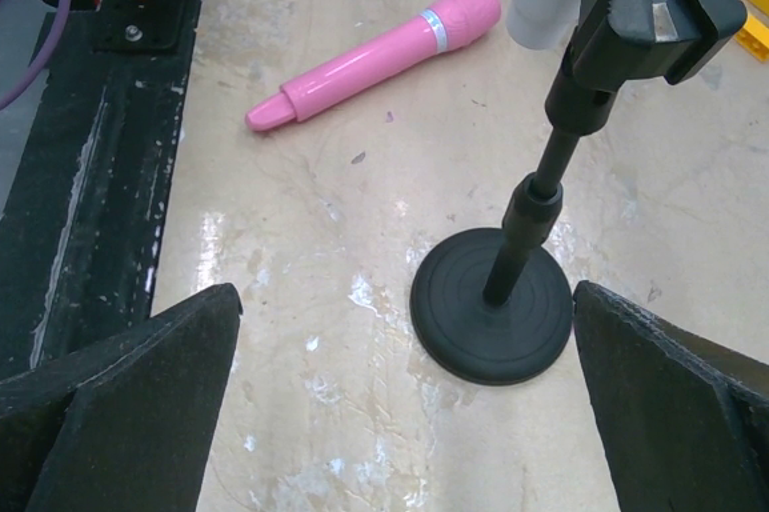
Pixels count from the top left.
- left or right from the gripper to the glossy pink stick microphone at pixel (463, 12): Right.
- left or right from the gripper to the round-base stand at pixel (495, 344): Right.
- the glossy pink stick microphone depth value: 478mm.
- the round-base stand distance along gripper axis: 116mm.
